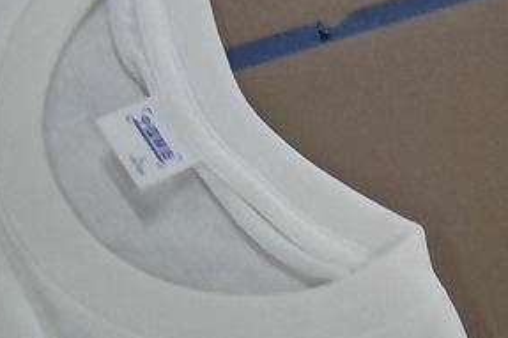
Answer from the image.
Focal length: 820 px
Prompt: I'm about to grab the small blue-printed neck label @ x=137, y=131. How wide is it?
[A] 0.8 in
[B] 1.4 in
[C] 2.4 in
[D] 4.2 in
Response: [A]

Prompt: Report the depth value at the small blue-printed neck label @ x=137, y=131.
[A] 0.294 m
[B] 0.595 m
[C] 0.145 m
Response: [A]

